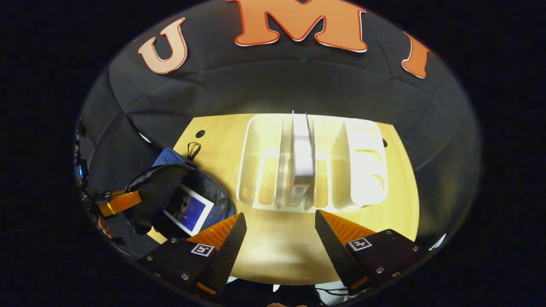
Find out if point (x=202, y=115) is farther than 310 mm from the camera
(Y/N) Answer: Y
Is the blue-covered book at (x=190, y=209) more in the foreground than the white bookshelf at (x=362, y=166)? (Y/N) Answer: N
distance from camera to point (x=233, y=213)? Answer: 363 mm
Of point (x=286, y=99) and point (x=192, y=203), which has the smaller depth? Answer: point (x=192, y=203)
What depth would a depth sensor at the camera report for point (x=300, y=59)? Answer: 286 mm
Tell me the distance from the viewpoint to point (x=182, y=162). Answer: 374 mm
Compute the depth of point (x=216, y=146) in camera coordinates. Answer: 545 mm
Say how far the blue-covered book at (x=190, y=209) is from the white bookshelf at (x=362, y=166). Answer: 507 mm
